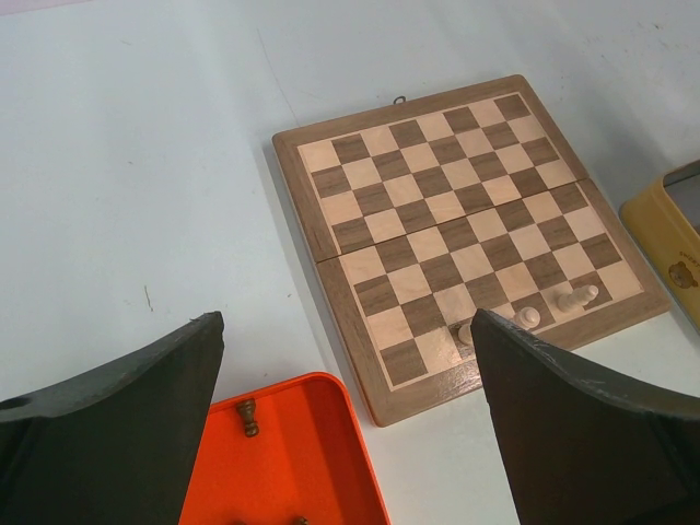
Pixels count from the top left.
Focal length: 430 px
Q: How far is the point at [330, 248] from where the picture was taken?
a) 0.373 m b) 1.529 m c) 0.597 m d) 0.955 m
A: a
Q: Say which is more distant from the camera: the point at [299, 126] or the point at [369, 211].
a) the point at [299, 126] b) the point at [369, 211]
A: a
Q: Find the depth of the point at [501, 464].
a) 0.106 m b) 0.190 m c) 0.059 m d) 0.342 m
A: d
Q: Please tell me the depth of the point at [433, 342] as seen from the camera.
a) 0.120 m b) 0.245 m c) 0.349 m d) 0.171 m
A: c
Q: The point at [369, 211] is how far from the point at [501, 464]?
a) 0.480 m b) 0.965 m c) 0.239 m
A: c
